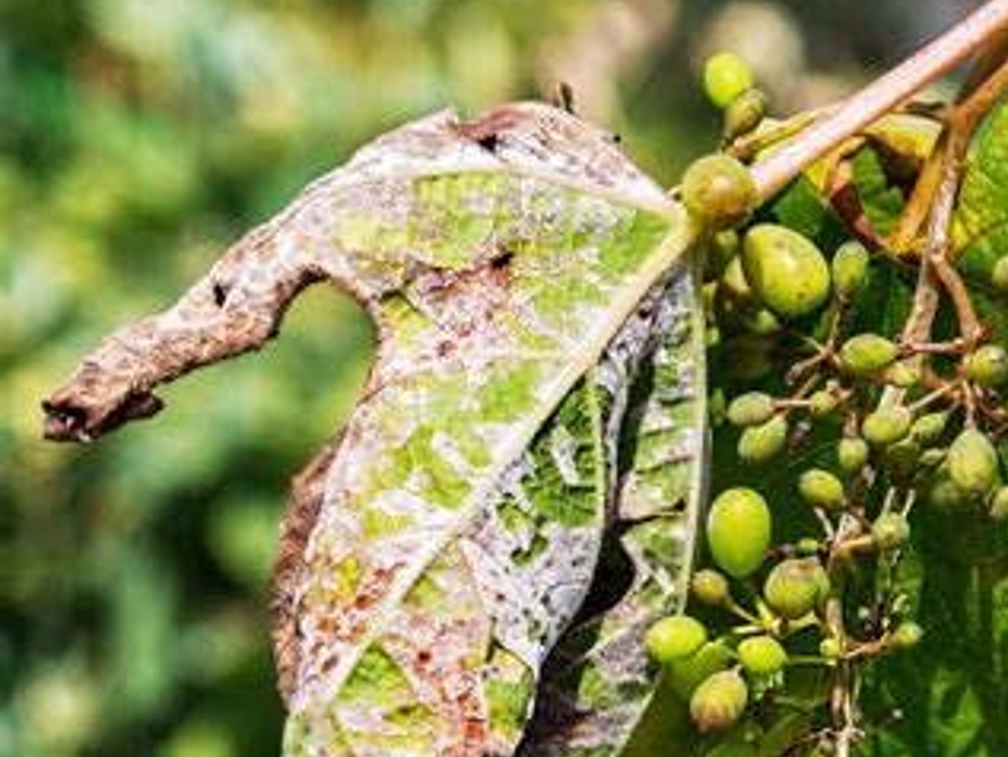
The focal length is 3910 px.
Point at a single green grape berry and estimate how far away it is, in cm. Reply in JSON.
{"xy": [739, 529], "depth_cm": 54.4}
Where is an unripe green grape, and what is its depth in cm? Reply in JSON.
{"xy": [787, 271], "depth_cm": 55.2}
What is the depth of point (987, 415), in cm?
55.2
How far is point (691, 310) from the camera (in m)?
0.55
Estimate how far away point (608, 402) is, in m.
0.54
